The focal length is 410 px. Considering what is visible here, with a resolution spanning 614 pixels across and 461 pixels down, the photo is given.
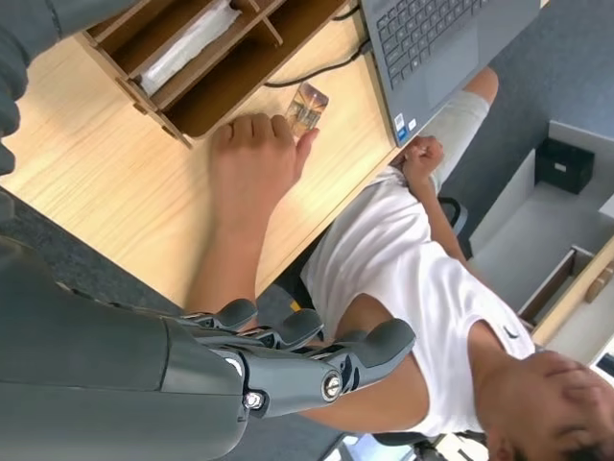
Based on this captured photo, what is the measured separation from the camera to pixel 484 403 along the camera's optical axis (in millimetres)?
634

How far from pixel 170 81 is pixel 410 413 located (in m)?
0.558

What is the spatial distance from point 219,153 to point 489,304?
0.552 metres

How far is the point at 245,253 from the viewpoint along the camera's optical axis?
464 mm

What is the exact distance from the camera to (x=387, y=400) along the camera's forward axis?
1.950 feet

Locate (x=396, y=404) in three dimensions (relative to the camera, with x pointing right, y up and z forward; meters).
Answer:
(0.130, -0.254, 0.602)

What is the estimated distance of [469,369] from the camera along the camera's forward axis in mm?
663

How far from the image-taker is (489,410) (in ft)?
2.041

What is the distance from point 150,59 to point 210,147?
0.192 meters

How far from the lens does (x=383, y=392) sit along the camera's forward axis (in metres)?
0.592

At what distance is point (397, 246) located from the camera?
0.762m

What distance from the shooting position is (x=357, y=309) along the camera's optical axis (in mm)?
691

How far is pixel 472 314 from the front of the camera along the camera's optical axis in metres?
0.701

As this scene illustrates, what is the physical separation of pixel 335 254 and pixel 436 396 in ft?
0.985

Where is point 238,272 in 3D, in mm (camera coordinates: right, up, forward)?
(-78, -47, 464)

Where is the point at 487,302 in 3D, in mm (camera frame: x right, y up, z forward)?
(316, -125, 734)

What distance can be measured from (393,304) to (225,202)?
367 millimetres
